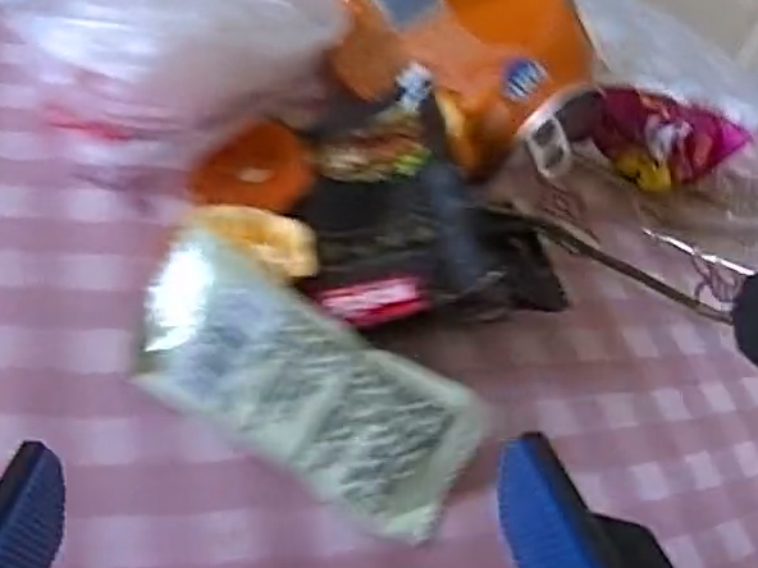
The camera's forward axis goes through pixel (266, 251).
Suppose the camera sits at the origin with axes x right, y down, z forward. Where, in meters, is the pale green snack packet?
0.007, 0.030, 0.171

